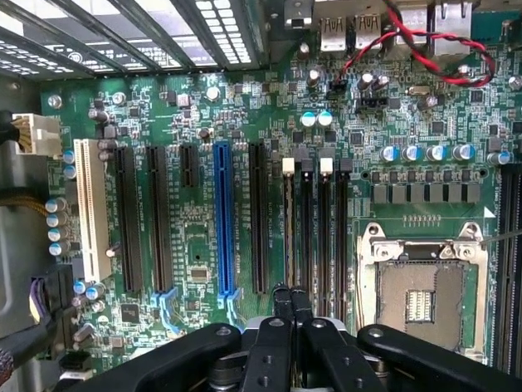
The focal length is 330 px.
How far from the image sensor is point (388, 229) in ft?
0.633

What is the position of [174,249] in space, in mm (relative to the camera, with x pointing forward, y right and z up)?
(205, -54, -33)

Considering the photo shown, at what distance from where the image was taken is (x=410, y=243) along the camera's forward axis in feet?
0.626

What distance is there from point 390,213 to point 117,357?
0.655 feet

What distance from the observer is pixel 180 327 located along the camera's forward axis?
210mm

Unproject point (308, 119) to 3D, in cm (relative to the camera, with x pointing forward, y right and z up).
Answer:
(18.3, 2.6, 4.2)

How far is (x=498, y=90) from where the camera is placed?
0.597 feet

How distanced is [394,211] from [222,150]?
0.351 feet

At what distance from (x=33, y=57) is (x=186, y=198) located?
10.6cm

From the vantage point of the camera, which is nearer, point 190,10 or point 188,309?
point 190,10

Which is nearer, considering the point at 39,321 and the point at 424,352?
the point at 424,352

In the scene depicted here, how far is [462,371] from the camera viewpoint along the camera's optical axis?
8.1cm

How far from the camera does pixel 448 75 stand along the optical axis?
0.593 feet

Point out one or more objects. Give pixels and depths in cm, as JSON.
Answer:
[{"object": "empty processor socket", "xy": [422, 283], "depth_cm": 19.2}]

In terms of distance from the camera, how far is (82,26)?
0.133m

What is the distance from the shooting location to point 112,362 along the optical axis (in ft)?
0.711

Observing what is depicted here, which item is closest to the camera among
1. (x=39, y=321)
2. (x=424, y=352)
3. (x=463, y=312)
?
(x=424, y=352)

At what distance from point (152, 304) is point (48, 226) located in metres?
0.085
